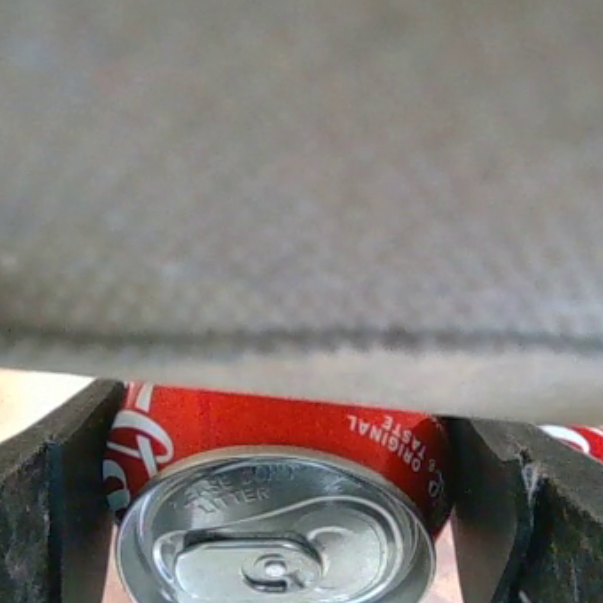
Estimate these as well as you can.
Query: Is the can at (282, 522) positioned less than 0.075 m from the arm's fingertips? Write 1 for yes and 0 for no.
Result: 1
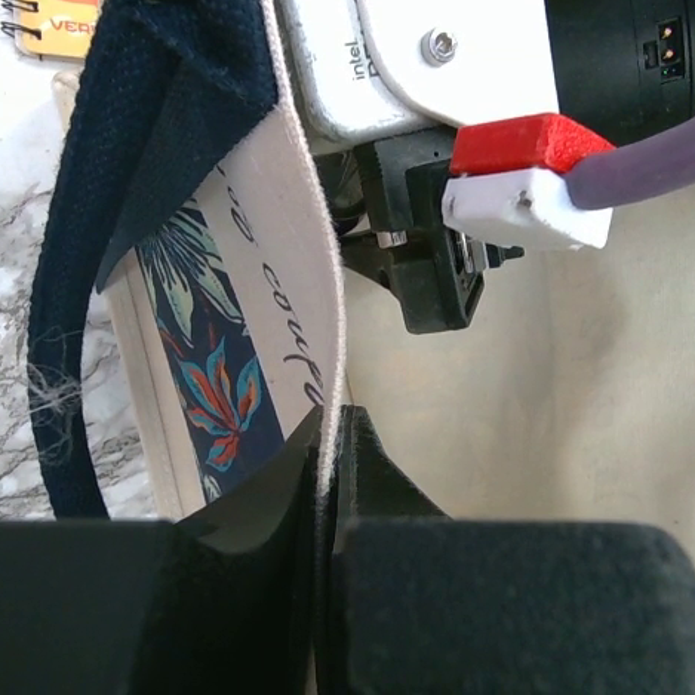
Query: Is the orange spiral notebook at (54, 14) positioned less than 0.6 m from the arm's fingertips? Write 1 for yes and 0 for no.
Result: 1
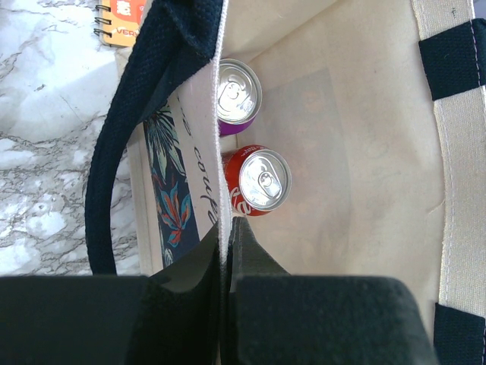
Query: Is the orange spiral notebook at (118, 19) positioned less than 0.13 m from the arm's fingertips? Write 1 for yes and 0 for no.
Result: 0
